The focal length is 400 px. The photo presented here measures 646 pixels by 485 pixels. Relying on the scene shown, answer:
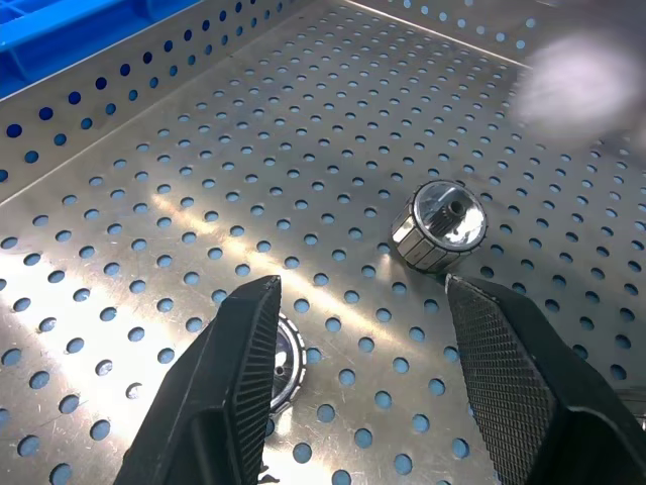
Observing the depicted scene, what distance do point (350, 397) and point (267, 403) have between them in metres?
0.112

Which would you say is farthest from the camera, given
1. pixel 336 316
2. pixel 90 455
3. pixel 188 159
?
pixel 188 159

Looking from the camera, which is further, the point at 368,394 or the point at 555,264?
the point at 555,264

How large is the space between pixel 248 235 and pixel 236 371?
163mm

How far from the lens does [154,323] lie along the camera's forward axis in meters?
0.191

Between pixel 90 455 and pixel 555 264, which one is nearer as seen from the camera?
pixel 90 455

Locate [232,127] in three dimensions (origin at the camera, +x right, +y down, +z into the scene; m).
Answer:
(-0.060, -0.081, 0.278)

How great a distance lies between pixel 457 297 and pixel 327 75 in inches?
10.59

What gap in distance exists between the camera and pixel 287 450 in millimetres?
170

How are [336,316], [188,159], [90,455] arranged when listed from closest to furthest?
[90,455] → [336,316] → [188,159]

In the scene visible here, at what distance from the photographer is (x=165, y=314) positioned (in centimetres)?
19.4

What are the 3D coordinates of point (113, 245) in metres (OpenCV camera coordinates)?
(-0.111, 0.001, 0.214)

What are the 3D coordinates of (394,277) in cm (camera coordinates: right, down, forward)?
(4.2, 1.9, 22.3)

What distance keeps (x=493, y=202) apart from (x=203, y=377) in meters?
0.242

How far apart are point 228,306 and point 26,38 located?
21.0cm

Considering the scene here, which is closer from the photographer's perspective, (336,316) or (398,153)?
(336,316)

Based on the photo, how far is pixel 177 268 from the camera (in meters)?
0.209

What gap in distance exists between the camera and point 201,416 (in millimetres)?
60

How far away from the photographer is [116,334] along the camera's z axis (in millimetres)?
187

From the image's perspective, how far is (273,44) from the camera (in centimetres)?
33.8

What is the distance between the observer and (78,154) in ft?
0.809

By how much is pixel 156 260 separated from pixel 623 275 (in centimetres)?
27.1

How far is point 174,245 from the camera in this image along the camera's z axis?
0.218 meters
